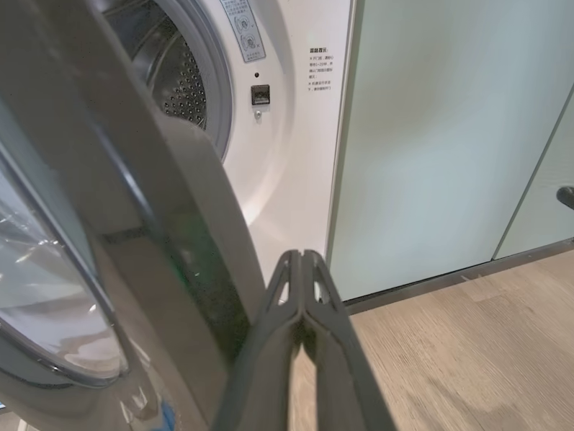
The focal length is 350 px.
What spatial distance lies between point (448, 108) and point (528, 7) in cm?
15.3

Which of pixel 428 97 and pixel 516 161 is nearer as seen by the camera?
pixel 428 97

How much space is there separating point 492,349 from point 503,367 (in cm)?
3.9

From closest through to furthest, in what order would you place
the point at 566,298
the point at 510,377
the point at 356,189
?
the point at 356,189
the point at 510,377
the point at 566,298

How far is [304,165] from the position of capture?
1.465ft

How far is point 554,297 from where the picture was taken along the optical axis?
79.2 cm

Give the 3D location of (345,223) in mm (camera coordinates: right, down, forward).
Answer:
(89, 13, 536)

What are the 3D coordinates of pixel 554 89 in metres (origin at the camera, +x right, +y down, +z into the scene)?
(0.417, -0.196, 0.516)

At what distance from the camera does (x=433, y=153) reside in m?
0.508

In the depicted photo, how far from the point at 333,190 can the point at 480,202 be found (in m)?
0.313

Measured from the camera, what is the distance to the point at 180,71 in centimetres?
37.0

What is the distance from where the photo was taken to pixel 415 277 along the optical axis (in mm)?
703

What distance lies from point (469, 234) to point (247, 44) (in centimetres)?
55.6

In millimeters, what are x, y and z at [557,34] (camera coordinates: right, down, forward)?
(374, -250, 453)

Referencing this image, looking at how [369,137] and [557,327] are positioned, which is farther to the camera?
[557,327]

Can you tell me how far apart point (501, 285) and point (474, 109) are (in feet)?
1.726

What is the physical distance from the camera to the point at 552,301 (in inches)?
30.74

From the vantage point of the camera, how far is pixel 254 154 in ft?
1.421

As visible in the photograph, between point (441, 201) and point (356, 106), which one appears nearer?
point (356, 106)

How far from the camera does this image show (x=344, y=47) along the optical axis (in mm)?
367

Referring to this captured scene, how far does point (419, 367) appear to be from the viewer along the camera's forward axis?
0.655 metres

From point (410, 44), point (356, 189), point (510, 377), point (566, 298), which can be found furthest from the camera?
point (566, 298)

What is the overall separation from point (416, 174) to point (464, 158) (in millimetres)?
87
